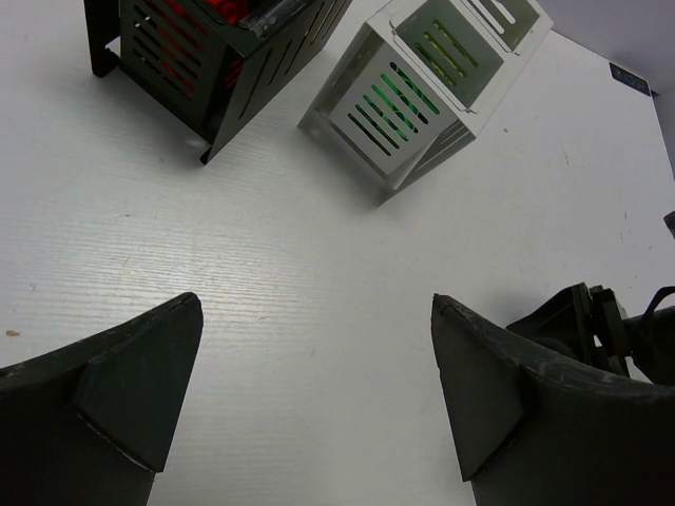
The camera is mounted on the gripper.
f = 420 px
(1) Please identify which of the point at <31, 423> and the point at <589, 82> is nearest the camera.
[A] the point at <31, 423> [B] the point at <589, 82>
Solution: A
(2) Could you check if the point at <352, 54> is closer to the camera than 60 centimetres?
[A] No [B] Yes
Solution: B
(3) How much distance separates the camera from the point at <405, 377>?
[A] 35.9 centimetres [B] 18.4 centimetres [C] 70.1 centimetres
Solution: A
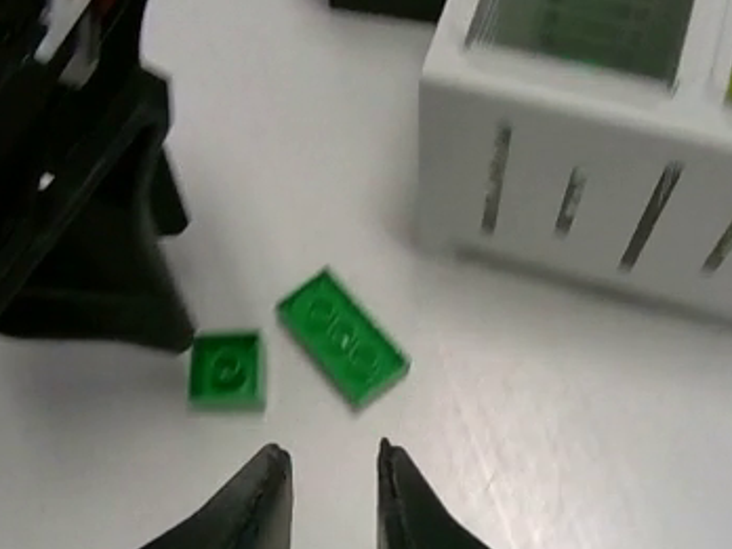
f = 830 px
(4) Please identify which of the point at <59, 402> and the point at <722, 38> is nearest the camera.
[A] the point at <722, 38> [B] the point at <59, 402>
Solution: A
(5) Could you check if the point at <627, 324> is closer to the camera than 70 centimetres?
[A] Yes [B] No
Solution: A
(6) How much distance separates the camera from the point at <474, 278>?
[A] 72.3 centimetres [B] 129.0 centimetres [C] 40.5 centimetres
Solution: C
